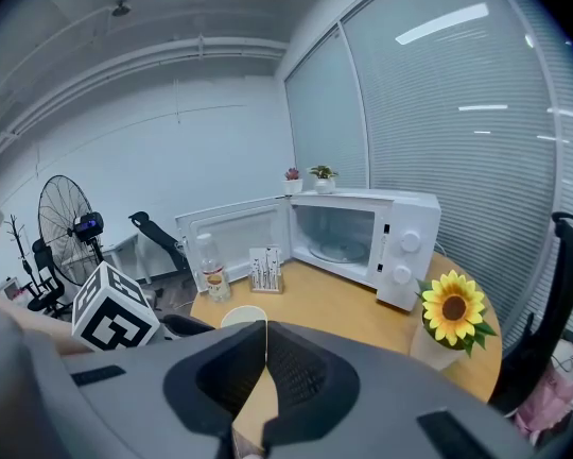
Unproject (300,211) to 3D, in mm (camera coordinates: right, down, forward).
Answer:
(55, -67, 615)

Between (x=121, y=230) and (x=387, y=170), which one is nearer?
(x=387, y=170)

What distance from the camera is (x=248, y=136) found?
1845mm

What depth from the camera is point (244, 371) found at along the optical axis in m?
0.071

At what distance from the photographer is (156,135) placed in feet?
4.739

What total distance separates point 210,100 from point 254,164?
1021mm

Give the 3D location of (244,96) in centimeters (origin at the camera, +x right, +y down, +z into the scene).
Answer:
(-50.4, -175.0, 172.8)

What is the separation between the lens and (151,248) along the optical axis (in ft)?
5.429

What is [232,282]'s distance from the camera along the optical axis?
1.667ft

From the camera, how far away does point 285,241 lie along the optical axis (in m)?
0.581

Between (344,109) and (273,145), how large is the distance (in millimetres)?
1063

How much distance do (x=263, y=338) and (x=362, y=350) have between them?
6.2 centimetres

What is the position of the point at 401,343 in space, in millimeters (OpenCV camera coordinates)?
(243, 227, 248)

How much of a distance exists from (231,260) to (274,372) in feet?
1.420

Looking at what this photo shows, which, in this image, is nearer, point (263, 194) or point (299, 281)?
point (299, 281)

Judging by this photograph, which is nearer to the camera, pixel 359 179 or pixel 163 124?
pixel 359 179

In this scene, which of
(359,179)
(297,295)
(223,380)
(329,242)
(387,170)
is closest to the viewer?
(223,380)

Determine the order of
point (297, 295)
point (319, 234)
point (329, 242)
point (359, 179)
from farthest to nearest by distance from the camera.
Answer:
point (359, 179)
point (319, 234)
point (329, 242)
point (297, 295)

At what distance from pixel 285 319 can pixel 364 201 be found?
1.119 feet

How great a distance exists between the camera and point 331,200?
17.22 inches

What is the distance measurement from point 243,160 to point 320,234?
1.600 m

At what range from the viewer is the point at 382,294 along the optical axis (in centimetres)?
35.5

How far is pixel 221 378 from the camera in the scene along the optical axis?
5.4cm
